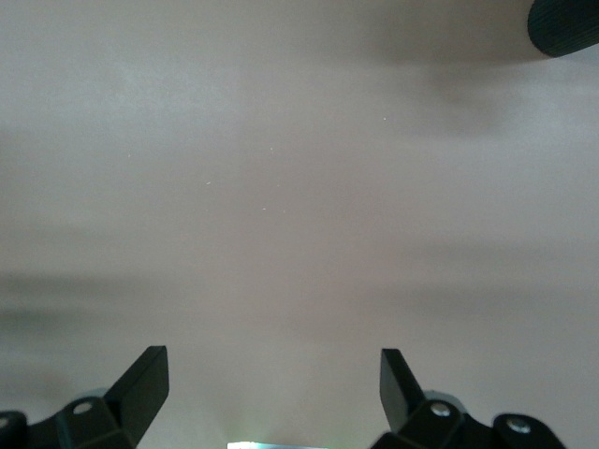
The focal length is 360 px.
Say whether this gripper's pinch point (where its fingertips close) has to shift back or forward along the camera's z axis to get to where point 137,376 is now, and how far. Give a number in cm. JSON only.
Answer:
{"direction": "back", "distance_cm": 4.0}

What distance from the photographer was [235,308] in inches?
23.93

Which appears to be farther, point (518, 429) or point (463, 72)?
point (463, 72)

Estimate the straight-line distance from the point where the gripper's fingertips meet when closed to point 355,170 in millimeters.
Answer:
423

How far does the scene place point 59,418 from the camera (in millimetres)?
104

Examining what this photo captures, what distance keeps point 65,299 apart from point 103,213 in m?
0.174

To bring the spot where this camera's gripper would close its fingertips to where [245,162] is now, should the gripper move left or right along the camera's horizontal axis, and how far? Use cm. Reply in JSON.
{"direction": "left", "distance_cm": 7.5}

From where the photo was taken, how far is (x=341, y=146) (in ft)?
1.786

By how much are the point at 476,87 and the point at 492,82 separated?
0.023 metres

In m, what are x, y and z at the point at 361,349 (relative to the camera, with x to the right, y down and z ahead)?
(0.101, 0.209, 0.612)

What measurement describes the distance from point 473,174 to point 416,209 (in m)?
0.097

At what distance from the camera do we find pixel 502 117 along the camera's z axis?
0.525 metres

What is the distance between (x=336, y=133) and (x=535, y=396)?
55.8 cm

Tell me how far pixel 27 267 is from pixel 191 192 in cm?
32.1

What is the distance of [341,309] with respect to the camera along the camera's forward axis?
0.599 m

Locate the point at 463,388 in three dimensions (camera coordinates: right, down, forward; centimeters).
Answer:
(27.8, 28.0, 61.7)

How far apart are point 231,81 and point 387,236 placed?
1.092 ft

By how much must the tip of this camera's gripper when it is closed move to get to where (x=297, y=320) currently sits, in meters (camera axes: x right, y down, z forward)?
(0.003, 0.098, 0.443)

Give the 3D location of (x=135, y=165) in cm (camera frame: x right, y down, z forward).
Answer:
(-26.1, -9.6, 56.6)

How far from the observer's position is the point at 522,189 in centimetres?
54.4

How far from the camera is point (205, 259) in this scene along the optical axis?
592 millimetres

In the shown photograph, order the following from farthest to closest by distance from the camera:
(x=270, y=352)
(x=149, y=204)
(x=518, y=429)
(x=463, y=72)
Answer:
(x=270, y=352), (x=149, y=204), (x=463, y=72), (x=518, y=429)

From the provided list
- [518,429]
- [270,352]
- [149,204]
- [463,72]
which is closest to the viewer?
[518,429]

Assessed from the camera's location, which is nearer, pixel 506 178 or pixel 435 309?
pixel 506 178

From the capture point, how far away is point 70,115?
55.5 centimetres

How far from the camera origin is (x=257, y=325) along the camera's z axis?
61.2 cm

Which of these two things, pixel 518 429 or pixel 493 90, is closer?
pixel 518 429
